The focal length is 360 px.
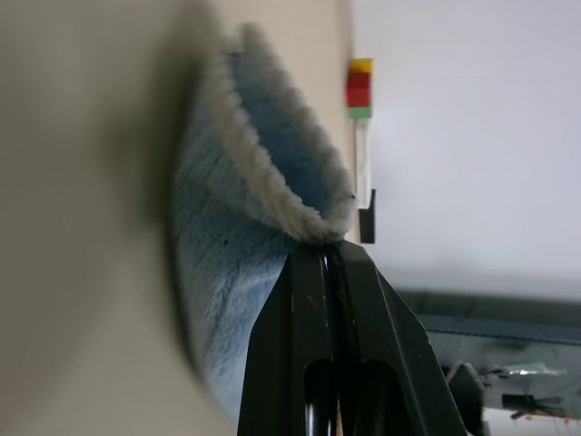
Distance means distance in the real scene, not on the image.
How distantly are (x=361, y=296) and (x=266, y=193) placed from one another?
0.03 m

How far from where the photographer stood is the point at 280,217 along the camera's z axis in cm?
8.2

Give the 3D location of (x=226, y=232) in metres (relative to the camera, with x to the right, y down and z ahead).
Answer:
(-0.016, 0.004, 0.093)

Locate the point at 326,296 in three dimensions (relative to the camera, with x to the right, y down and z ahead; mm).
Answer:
(7, 15, 69)

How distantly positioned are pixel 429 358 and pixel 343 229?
0.03m

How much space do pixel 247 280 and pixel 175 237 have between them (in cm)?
2.2

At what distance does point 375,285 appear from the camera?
7.0cm

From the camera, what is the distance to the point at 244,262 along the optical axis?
0.09 m

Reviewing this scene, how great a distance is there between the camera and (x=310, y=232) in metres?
0.08

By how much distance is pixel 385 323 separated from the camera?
63mm

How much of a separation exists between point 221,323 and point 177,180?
0.130 feet

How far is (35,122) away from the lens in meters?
0.07

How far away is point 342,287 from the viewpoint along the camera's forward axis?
0.07 m

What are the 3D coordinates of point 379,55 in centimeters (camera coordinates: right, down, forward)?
(17.4, -30.9, 66.9)

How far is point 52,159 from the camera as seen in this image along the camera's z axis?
75 millimetres

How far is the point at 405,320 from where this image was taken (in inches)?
2.61
